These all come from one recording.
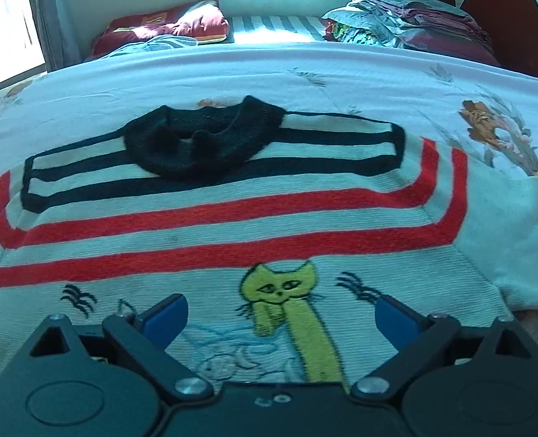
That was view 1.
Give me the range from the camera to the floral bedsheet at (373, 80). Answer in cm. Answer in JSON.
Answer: {"estimate_cm": 36.7}
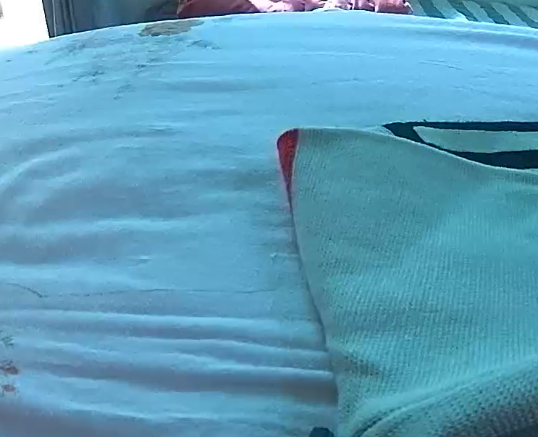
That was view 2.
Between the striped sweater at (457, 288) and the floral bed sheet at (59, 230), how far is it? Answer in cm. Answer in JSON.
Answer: {"estimate_cm": 19.1}
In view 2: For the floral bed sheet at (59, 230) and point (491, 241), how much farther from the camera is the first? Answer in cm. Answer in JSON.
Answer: {"estimate_cm": 6.5}
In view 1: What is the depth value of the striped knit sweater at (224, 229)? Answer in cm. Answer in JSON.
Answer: {"estimate_cm": 21.7}
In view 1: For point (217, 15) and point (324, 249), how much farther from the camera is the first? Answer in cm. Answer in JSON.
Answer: {"estimate_cm": 96.4}
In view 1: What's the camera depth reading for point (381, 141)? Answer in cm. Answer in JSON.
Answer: {"estimate_cm": 27.4}
